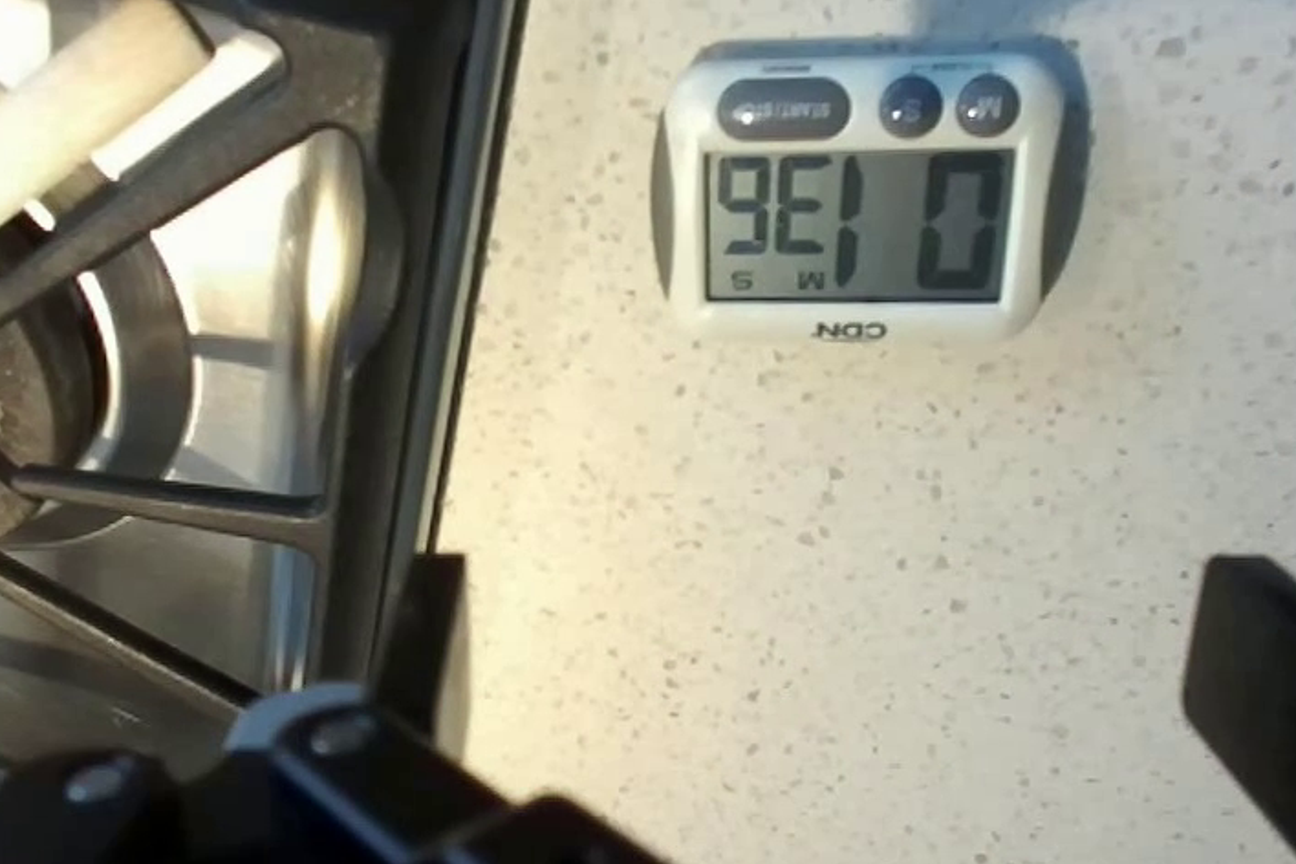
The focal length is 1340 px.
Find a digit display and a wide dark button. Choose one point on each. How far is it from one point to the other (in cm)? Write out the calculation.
Digit display: at (874, 227), depth ≈ 27.6 cm
Wide dark button: at (791, 105), depth ≈ 26.6 cm
Difference across the image ≈ 2.9 cm
Depth difference = 27.6 - 26.6 = 1.0 cm
Distance = √(difference across the image² + depth difference²) = √(2.9² + 1.0²) = 3.1 cm
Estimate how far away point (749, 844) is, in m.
0.390
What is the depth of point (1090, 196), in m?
0.284
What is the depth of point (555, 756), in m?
0.385
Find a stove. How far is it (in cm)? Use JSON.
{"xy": [59, 529], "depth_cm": 38.3}
